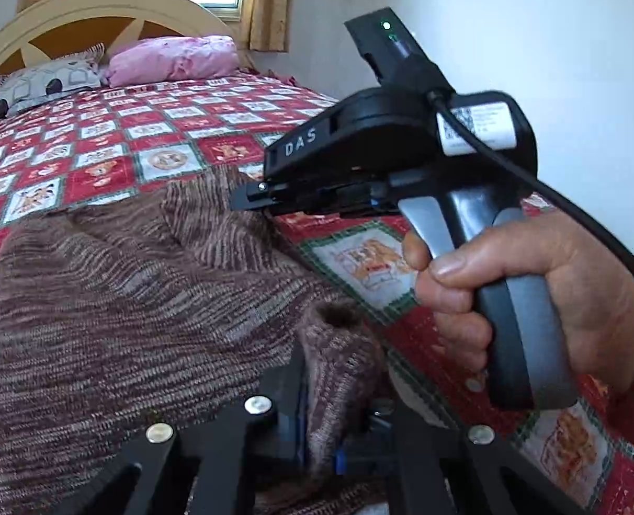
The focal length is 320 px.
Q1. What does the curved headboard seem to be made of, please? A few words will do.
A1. Wood, it seems

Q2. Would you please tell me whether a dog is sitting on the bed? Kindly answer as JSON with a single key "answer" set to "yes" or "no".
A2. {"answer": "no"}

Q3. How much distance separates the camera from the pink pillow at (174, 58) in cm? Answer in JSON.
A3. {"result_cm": 100.0}

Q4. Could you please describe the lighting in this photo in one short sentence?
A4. The scene is brightly and fairly evenly lit.

